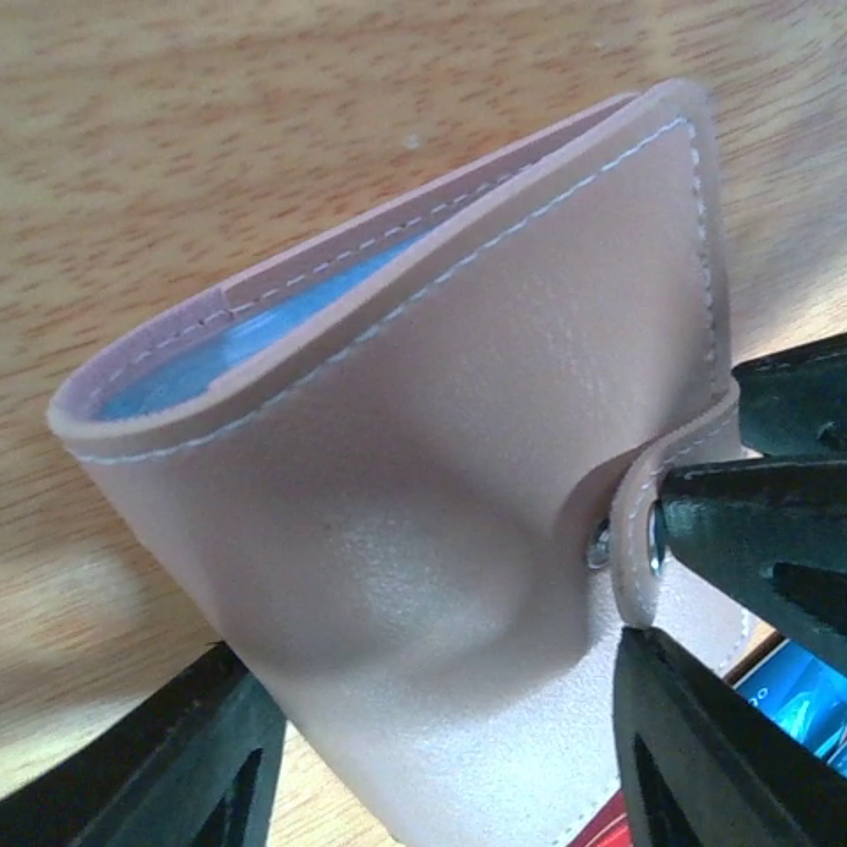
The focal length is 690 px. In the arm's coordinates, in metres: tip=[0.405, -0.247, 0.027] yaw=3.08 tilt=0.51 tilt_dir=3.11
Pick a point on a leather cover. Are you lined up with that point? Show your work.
Leather cover: pixel (378, 502)
Going straight down, the gripper lands at: (450, 663)
Offset right in the picture ≈ -0.012 m
Offset up in the picture ≈ 0.034 m
Picture right, in the arm's axes = (cos(yaw), sin(yaw)) = (cos(3.08), sin(3.08)) = (-0.998, 0.062)
Picture up, in the arm's axes = (-sin(yaw), cos(yaw)) = (-0.062, -0.998)
Move = offset right × picture right + offset up × picture up = -0.012 × (-0.998, 0.062) + 0.034 × (-0.062, -0.998) = (0.010, -0.035) m
Goal = tip + move = (0.405, -0.247) + (0.010, -0.035) = (0.415, -0.282) m
Distance to move = √(0.010² + (-0.035)²) = 0.036 m
Lined up (within 0.02 m)? 0.036 ≥ 0.02, so no
